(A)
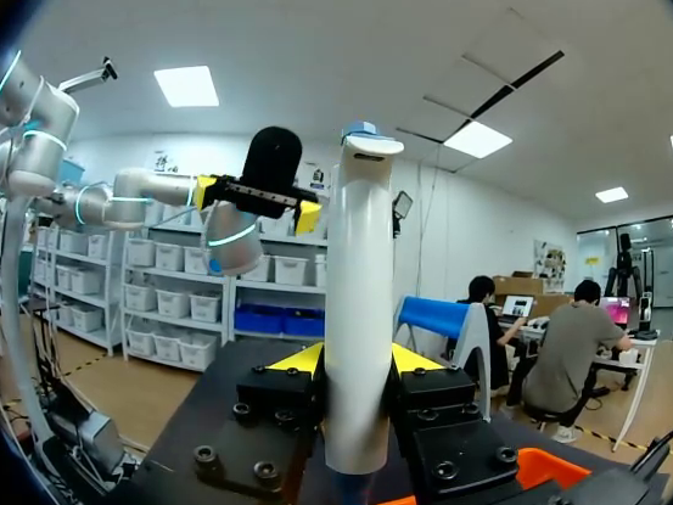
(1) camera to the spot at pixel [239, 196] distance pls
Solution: about 29 cm
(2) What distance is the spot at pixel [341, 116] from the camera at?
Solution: about 234 cm
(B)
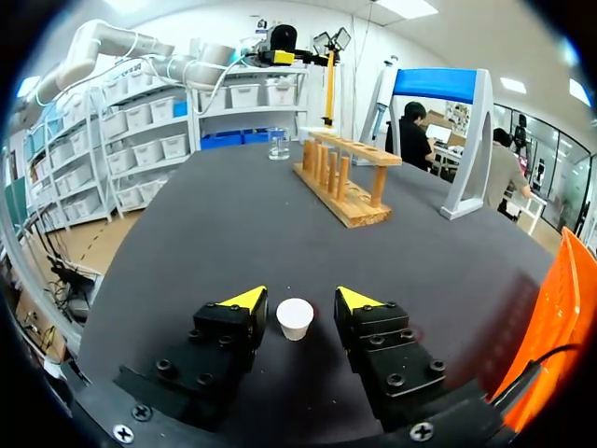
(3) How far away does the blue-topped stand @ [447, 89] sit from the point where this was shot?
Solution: about 23 cm
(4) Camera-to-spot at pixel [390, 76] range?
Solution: about 33 cm
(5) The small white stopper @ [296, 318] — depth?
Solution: about 10 cm
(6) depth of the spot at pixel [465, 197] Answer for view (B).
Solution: about 34 cm
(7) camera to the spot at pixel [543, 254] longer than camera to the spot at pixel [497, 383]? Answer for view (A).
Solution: yes
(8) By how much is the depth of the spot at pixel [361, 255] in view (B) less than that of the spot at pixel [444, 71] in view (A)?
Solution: 129 cm
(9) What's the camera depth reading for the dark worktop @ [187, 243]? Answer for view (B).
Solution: about 20 cm
